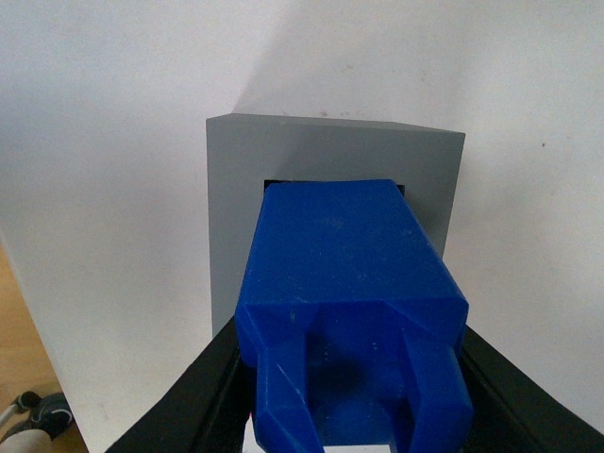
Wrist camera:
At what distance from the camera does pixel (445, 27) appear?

19.2 centimetres.

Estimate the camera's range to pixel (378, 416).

8.0 centimetres.

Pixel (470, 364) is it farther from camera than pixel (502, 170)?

No.

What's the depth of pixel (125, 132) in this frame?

19.5 centimetres.

